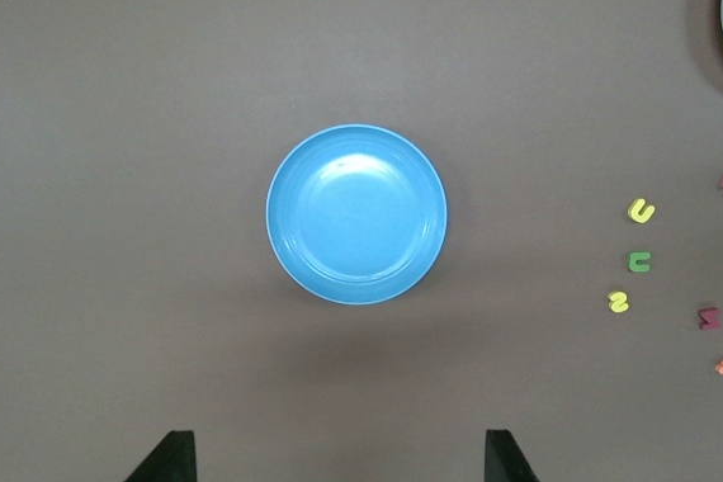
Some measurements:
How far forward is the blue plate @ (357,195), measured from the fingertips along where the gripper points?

39.8 cm.

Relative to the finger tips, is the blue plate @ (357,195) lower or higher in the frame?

Higher.

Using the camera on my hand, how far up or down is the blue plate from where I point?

Up by 9.5 cm.

